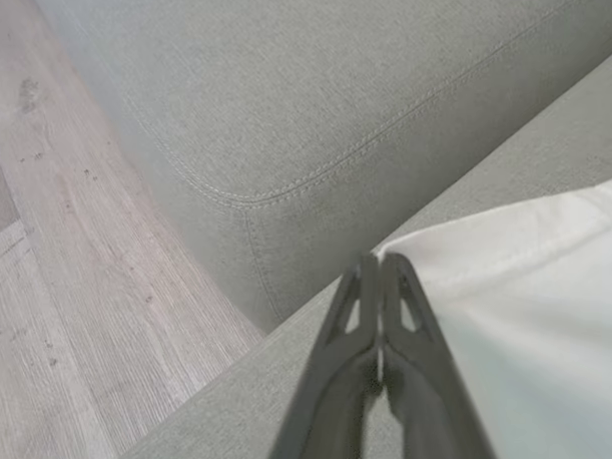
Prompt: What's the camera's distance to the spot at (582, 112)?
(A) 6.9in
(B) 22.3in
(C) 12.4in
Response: C

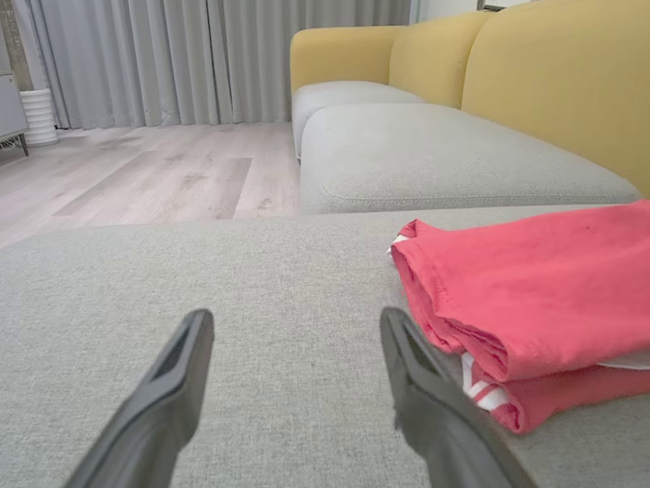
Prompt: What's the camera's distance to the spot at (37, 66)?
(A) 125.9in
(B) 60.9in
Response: A

